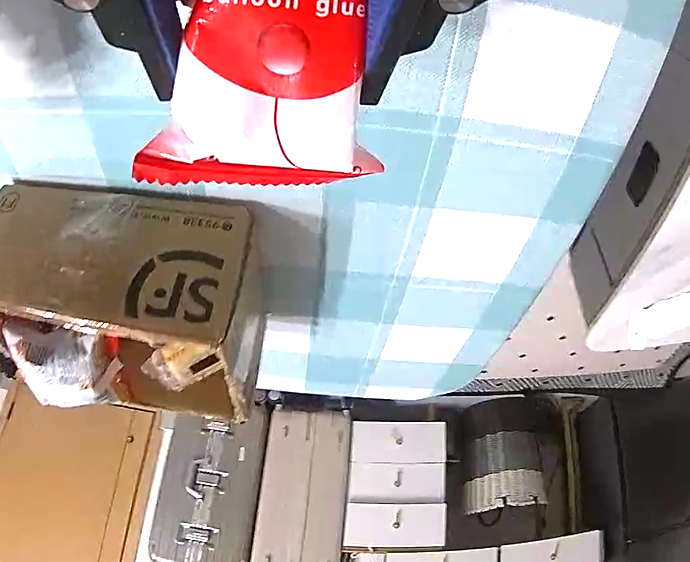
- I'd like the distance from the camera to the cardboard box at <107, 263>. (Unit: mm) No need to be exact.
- 250 millimeters.
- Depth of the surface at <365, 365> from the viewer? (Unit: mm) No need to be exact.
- 493 millimeters.
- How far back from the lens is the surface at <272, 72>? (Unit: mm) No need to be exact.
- 92 millimeters.
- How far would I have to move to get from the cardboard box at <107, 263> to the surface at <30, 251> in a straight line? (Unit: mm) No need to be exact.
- 55 millimeters.
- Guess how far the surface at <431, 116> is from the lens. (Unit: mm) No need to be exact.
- 240 millimeters.
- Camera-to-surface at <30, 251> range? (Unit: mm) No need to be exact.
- 244 millimeters.
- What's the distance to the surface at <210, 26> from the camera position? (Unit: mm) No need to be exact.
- 86 millimeters.
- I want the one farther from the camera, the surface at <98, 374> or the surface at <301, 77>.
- The surface at <98, 374>.
